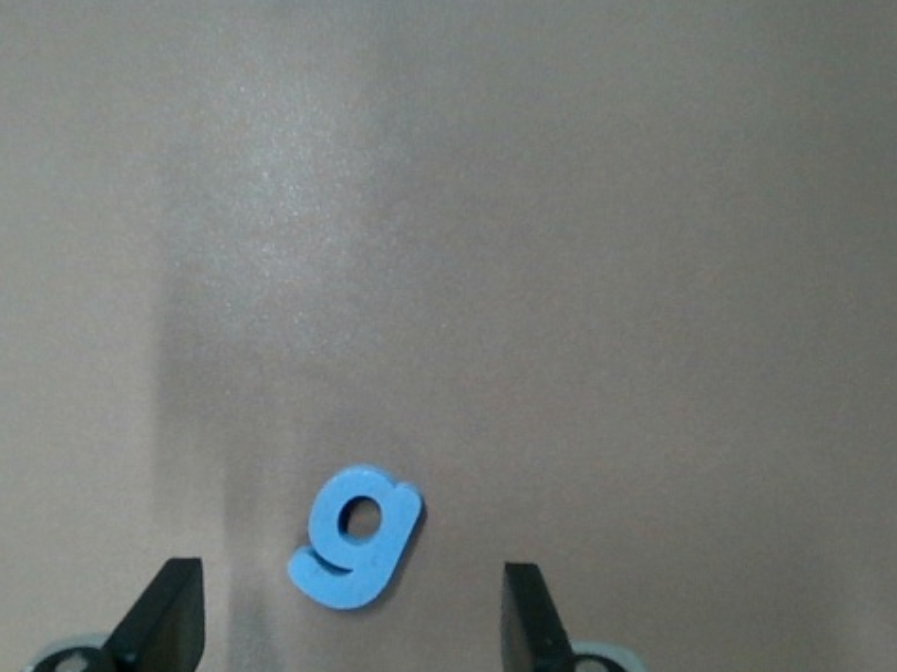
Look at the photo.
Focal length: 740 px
In the wrist view, the vertical jog that puts the tool tip in line with the small blue letter is 6 mm up.
Counting only the direction the gripper points, the small blue letter is ahead of the jaw tips by 11 mm.
